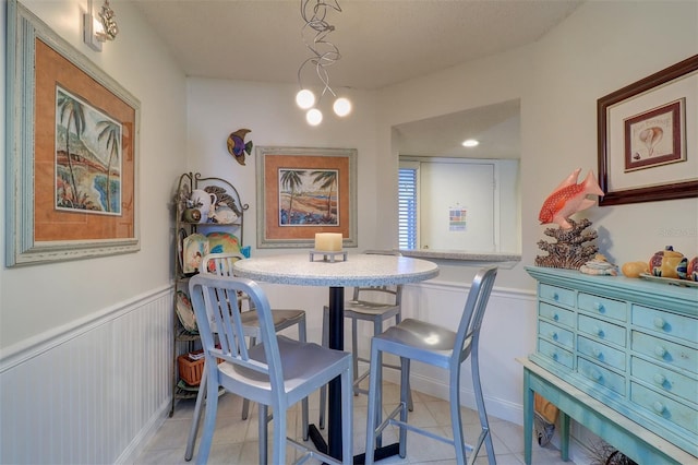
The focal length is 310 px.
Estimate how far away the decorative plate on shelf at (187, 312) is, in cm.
214.1
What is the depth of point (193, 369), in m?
2.105
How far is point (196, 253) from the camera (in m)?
2.160
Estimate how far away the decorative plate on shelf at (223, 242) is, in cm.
239.3
